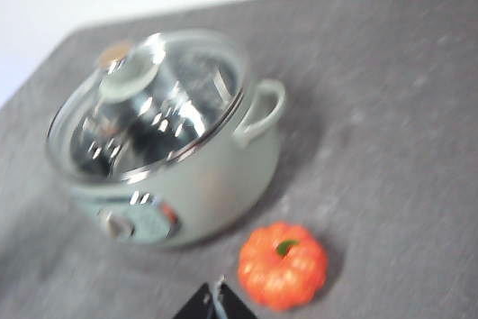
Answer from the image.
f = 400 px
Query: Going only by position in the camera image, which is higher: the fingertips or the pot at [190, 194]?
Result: the pot at [190, 194]
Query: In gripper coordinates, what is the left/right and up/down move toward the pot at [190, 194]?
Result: 2.2 cm left; 5.0 cm down
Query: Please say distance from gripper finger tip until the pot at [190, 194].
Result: approx. 26.0 cm
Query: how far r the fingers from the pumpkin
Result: approx. 23.2 cm
